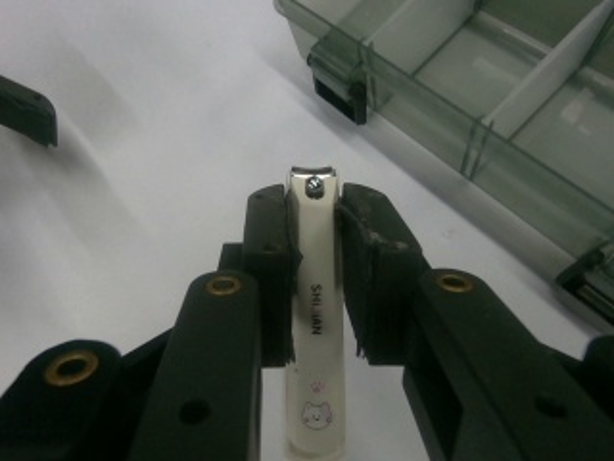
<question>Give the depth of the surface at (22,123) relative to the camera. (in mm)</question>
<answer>182 millimetres, roughly.</answer>
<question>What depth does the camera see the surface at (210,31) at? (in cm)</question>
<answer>21.6 centimetres from the camera.</answer>
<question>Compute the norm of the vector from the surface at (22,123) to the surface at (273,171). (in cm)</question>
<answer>About 11.8 centimetres.</answer>
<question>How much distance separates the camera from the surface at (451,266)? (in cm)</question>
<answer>Looks like 15.5 centimetres.</answer>
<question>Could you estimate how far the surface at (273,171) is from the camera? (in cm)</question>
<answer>Maybe 18.3 centimetres.</answer>
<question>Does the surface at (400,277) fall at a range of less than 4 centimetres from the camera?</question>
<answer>Nope</answer>
